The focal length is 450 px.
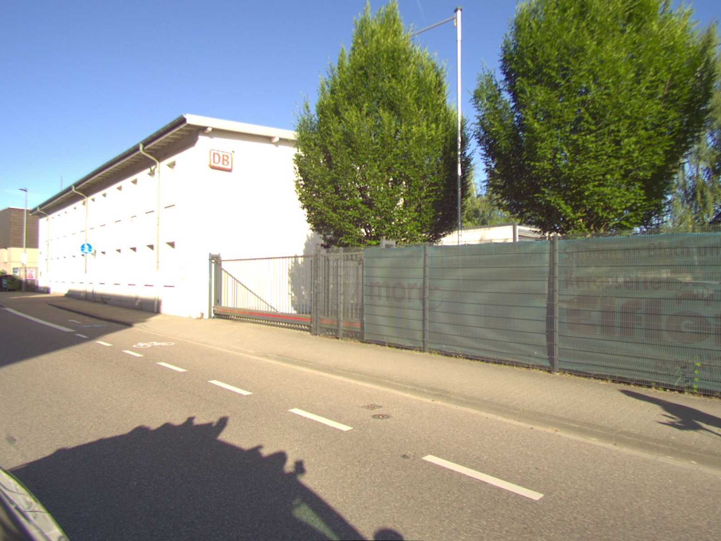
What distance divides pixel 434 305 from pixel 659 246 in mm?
3791

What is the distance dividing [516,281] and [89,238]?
26345mm

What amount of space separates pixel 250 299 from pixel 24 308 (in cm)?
1404

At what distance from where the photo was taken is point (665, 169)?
727 cm

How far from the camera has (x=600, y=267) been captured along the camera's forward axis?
6335 millimetres

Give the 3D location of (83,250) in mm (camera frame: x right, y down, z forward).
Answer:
(-14891, -1054, 24670)

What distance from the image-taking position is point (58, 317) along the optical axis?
18339mm

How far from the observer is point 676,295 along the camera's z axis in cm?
567

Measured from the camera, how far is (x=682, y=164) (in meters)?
6.90

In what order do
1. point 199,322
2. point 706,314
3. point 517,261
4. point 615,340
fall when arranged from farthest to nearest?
point 199,322
point 517,261
point 615,340
point 706,314

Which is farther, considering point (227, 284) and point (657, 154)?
point (227, 284)

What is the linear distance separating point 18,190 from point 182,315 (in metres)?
33.7

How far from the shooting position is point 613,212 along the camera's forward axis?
22.6 ft

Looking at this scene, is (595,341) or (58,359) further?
(58,359)

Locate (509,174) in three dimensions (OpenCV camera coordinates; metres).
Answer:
(2.78, -1.73, 8.25)

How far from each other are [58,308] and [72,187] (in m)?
7.64

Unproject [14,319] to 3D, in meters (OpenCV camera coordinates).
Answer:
(-13.03, 1.80, 17.35)

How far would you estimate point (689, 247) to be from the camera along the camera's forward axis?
18.3 feet

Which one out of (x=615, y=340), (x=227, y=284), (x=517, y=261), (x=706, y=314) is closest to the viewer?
(x=706, y=314)

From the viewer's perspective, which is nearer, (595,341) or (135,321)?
(595,341)

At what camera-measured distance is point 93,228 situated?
25541 mm

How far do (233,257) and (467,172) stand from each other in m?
9.49

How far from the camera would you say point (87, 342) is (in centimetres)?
1100
